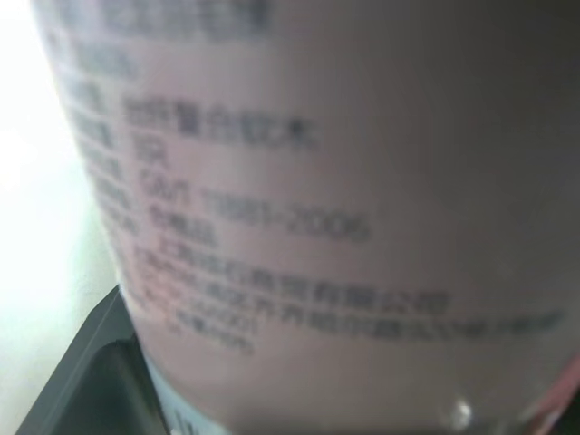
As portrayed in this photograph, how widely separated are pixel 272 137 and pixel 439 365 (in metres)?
0.041

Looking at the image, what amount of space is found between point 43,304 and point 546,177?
0.146m

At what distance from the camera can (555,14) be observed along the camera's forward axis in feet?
0.112

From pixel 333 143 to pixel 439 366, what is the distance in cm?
3.7

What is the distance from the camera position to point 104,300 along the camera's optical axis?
70mm

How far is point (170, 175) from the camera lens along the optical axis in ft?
0.158

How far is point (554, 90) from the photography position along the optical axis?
3.7 centimetres

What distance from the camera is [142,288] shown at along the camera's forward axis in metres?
0.061

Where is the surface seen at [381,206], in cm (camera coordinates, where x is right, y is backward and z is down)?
(1.1, -4.2, -0.1)

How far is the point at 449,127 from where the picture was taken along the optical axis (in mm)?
38

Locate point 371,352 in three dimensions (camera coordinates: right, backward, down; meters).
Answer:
(0.012, -0.051, 0.020)

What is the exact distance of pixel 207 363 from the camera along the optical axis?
61mm

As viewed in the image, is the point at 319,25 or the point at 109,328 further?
the point at 109,328

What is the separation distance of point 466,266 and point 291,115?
0.029 meters

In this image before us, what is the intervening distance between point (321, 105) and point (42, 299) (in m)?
0.130

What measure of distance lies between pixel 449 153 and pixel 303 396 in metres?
0.043

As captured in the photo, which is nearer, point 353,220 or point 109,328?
point 353,220

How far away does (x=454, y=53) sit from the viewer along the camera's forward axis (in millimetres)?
36

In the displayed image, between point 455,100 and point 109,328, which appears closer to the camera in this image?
point 455,100

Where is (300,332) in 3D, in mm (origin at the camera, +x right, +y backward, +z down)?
(2, -52, 17)

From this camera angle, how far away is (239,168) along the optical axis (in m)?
0.044
